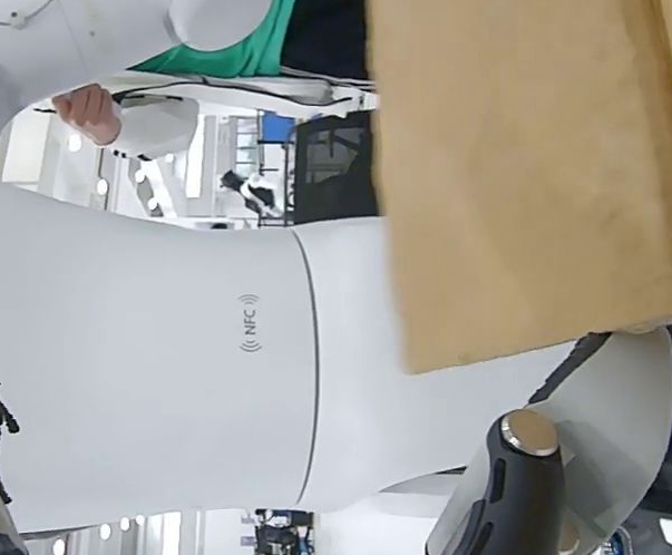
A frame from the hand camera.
please estimate depth for the spot at (x=257, y=331) 0.336m
camera to the spot at (x=325, y=322) distance pls 0.343m
What's the distance between the spot at (x=194, y=264) and the spot at (x=283, y=253)? 0.060m
For this image, determine the depth of the spot at (x=194, y=264). 0.345m
